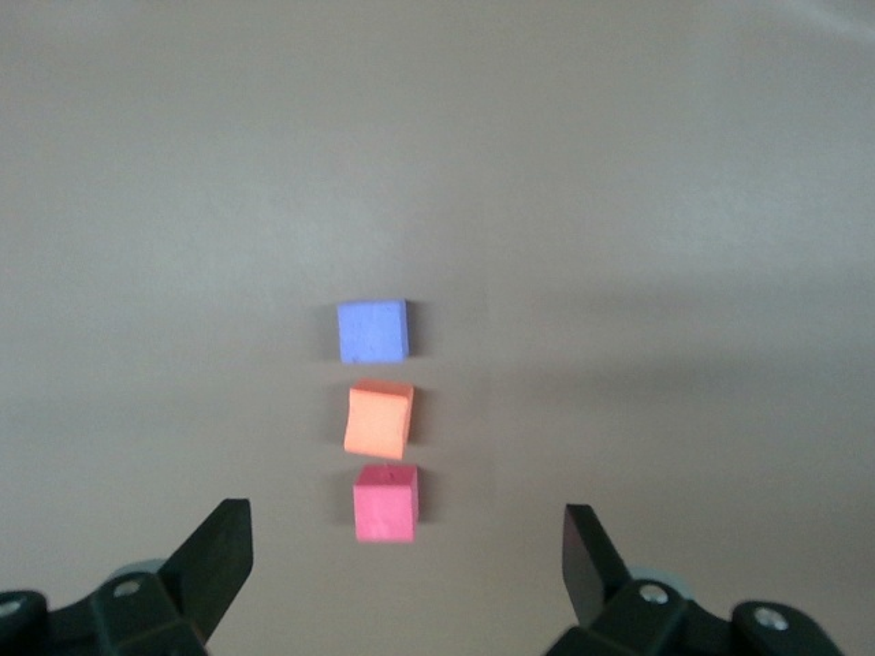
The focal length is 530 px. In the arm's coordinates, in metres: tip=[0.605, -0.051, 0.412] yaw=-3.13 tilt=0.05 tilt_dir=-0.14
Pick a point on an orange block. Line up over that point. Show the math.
Orange block: pixel (378, 427)
Where the gripper would land: (450, 359)
Offset right in the picture ~ -0.073 m
Offset up in the picture ~ -0.061 m
Picture right, in the arm's axes = (cos(yaw), sin(yaw)) = (cos(-3.13), sin(-3.13)) = (-1.000, -0.012)
Picture up, in the arm's axes = (-sin(yaw), cos(yaw)) = (0.012, -1.000)
Move = offset right * picture right + offset up * picture up = -0.073 * (-1.000, -0.012) + (-0.061) * (0.012, -1.000) = (0.072, 0.062) m
Goal = tip + move = (0.605, -0.051) + (0.072, 0.062) = (0.677, 0.011) m
Distance to move = sqrt(0.072**2 + 0.062**2) = 0.095 m
Already lined up (within 0.02 m)? 0.095 >= 0.02, so no
